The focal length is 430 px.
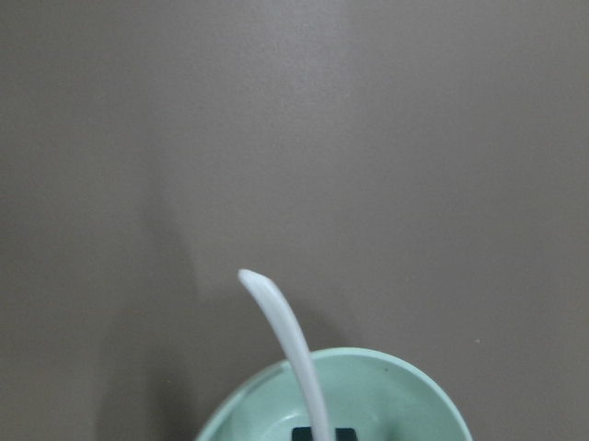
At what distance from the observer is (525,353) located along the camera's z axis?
0.28 metres

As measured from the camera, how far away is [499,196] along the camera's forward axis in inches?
11.34

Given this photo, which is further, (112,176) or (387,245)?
(387,245)

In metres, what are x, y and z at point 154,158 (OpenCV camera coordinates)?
(-0.071, -0.033, 0.216)

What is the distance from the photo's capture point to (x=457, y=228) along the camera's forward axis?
272 mm

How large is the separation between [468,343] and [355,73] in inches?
7.09

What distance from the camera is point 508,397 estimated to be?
0.875 ft

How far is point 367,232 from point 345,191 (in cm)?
2.7

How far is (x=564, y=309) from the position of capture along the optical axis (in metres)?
0.29

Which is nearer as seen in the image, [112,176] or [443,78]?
[112,176]

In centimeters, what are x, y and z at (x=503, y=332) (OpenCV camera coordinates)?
(13.3, 7.0, 27.3)

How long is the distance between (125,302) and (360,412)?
0.411 feet

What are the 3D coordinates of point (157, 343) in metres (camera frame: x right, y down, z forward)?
(-0.065, 0.057, 0.204)

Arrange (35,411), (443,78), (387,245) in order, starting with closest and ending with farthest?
(35,411)
(387,245)
(443,78)

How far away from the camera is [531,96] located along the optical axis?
0.31 metres

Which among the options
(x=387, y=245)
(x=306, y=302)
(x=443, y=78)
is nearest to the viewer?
(x=306, y=302)

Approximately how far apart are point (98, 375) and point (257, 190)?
117 mm

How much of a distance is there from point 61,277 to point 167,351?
2.34 inches

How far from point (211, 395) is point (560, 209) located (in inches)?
10.53

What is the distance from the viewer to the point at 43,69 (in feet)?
0.67

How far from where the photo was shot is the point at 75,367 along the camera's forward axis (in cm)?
19.1

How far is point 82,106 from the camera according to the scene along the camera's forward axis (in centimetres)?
20.8
